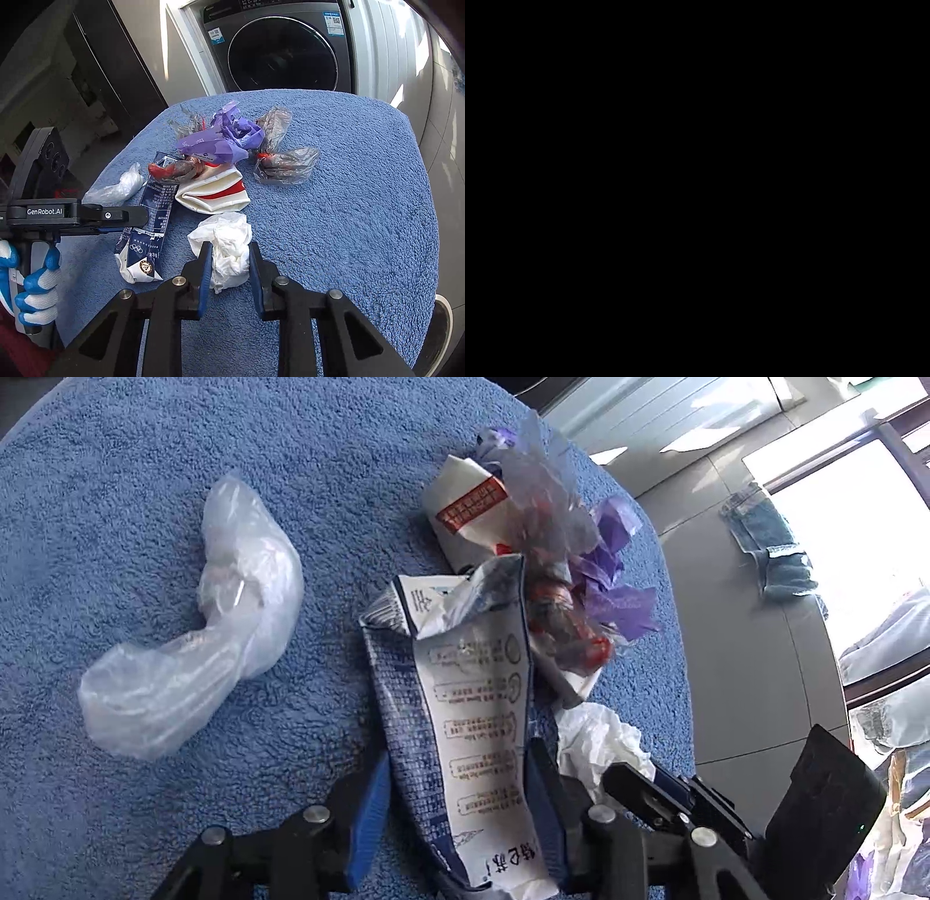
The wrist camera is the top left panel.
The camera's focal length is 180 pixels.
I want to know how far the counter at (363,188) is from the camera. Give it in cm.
13.0 centimeters
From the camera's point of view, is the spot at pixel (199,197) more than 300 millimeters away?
no
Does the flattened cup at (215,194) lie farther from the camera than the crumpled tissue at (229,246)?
yes
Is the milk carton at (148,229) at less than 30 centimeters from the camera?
yes
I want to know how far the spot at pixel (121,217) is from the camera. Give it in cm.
13.2 centimeters
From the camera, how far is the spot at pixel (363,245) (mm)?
104 millimeters
